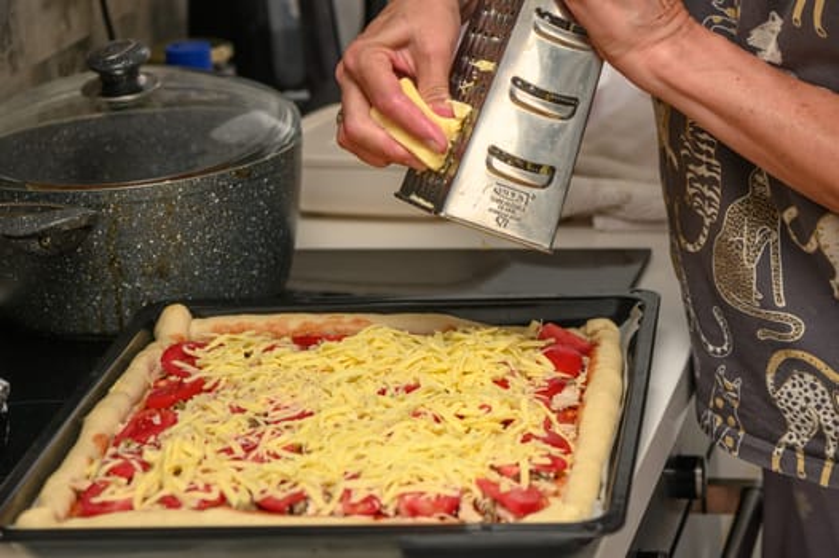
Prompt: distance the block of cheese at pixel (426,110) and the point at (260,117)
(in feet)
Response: 1.0

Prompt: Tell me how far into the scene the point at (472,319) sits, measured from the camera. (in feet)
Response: 5.5

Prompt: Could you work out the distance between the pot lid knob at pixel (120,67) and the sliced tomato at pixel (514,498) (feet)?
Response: 1.8

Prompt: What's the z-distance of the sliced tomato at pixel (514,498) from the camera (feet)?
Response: 4.5

